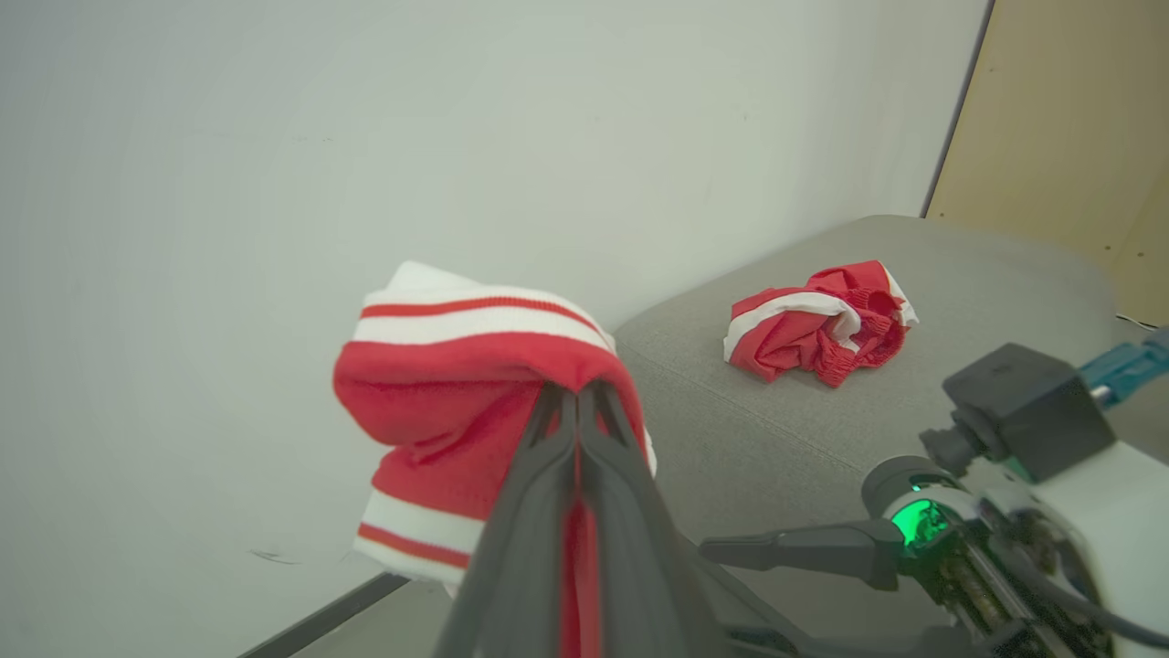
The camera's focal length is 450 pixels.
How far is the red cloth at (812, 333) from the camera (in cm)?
49.7
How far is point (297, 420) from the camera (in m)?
0.448
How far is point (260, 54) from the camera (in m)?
0.322
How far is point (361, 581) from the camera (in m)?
0.587
